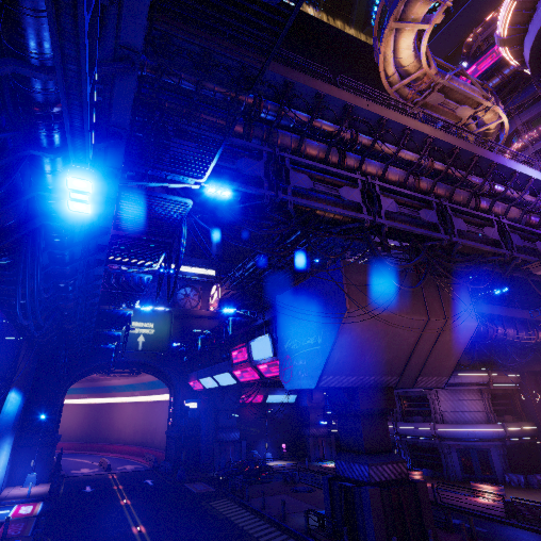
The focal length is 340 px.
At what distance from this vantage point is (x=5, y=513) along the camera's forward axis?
24.9m

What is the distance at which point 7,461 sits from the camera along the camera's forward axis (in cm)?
2866

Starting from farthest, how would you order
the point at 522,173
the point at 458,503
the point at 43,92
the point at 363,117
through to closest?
the point at 458,503 > the point at 522,173 > the point at 363,117 > the point at 43,92

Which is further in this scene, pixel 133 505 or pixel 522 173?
pixel 133 505

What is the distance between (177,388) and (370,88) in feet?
132

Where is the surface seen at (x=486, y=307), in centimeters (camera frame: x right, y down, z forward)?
(1557, 253, 2592)

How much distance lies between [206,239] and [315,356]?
156 feet

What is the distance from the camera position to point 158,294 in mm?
14129

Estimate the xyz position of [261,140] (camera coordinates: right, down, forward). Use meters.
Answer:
(-0.42, -5.76, 14.55)

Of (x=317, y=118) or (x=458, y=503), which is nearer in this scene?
(x=317, y=118)

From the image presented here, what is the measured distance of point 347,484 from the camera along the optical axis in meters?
19.8

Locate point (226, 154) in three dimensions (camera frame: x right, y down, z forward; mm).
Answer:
(-1833, -4767, 13552)

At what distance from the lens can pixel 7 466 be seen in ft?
102

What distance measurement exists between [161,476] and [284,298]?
92.5 ft

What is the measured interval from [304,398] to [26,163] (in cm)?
4672

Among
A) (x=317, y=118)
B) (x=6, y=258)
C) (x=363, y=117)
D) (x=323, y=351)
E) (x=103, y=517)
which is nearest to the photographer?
(x=6, y=258)

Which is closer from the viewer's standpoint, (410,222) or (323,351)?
(410,222)

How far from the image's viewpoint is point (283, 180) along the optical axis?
546 inches

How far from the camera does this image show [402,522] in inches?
724

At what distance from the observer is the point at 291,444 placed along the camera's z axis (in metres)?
48.5

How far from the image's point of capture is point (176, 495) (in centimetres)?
2981

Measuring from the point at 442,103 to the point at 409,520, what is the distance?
936 inches

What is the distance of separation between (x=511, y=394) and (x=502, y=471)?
7942 mm
